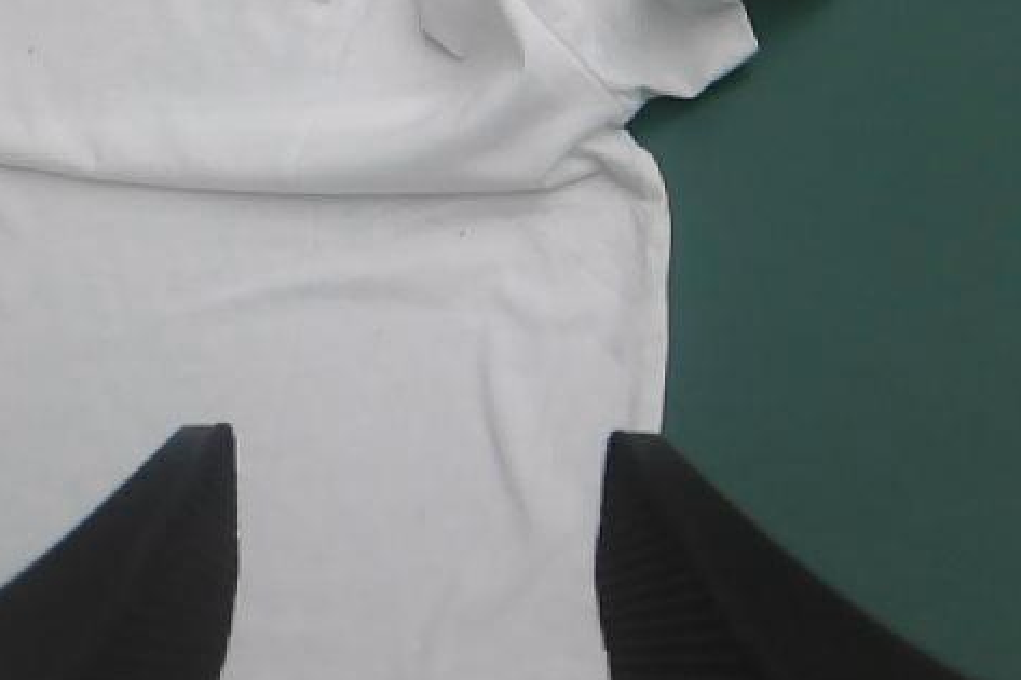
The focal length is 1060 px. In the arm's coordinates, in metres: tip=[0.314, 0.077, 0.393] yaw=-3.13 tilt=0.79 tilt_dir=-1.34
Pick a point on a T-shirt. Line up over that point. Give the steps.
T-shirt: pixel (195, 253)
Where the gripper would land: (577, 629)
Offset right in the picture ≈ -0.166 m
Offset up in the picture ≈ 0.159 m
Picture right, in the arm's axes = (cos(yaw), sin(yaw)) = (cos(-3.13), sin(-3.13)) = (-1.000, -0.012)
Picture up, in the arm's axes = (-sin(yaw), cos(yaw)) = (0.012, -1.000)
Move = offset right × picture right + offset up × picture up = -0.166 × (-1.000, -0.012) + 0.159 × (0.012, -1.000) = (0.168, -0.157) m
Goal = tip + move = (0.314, 0.077) + (0.168, -0.157) = (0.482, -0.080) m
Length of the move = √(0.168² + (-0.157)²) = 0.230 m
Lined up before moving (within 0.02 m)? 0.230 ≥ 0.02, so no
